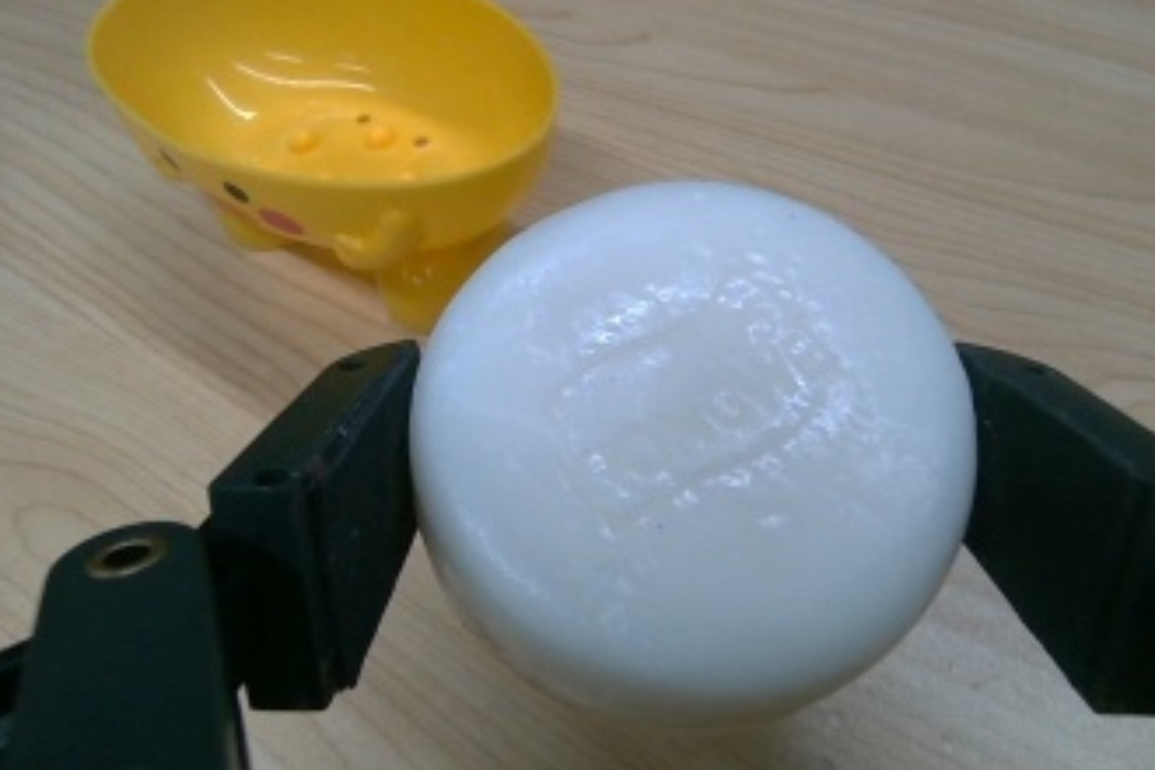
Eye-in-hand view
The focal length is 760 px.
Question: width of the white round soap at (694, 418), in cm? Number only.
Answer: 6

